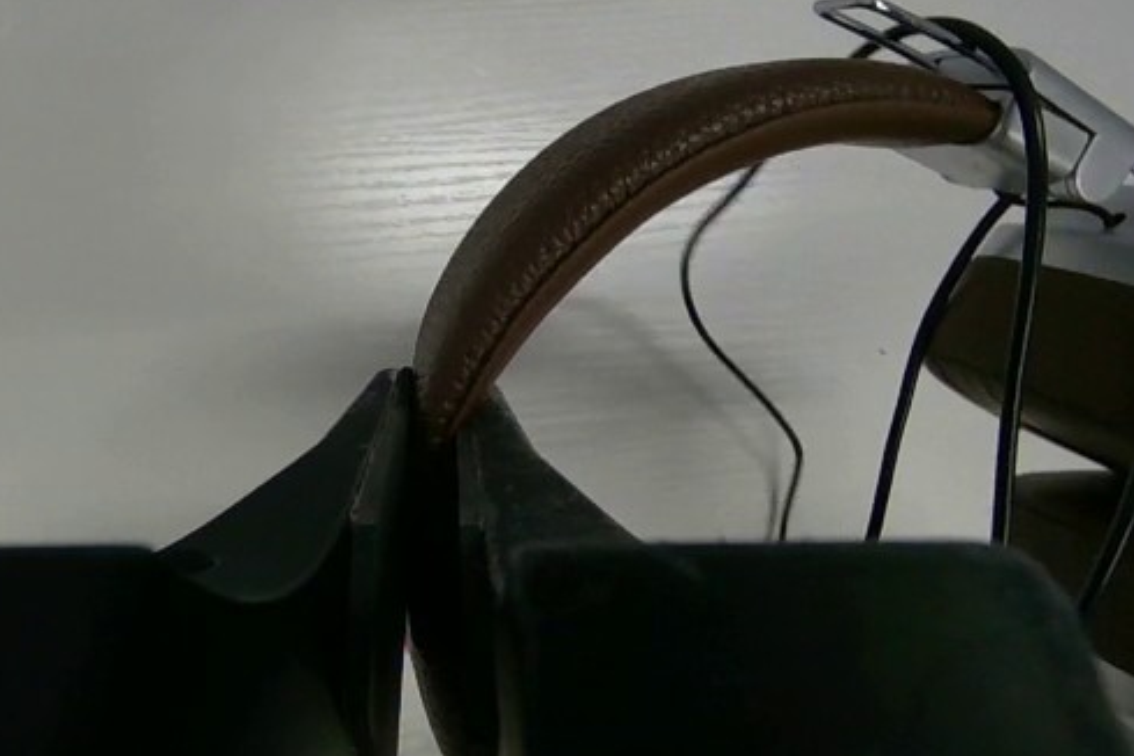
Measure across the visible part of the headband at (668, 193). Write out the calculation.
Actual size ≈ 7.9 cm
Edge pixels: (420, 331), (897, 68)
Size in the image = sqrt((897 - 420)^2 + (331 - 68)^2) = 545 px
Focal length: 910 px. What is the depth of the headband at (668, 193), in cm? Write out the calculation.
Depth = focal length * actual size / size in the image = 910 * 7.9 / 545 = 13.2 cm
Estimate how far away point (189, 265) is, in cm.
27.9
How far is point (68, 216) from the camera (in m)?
0.274
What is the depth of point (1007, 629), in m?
0.033
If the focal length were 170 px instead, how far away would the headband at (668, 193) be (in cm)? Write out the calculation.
Depth = focal length * actual size / size in the image = 170 * 7.9 / 545 = 2.5 cm
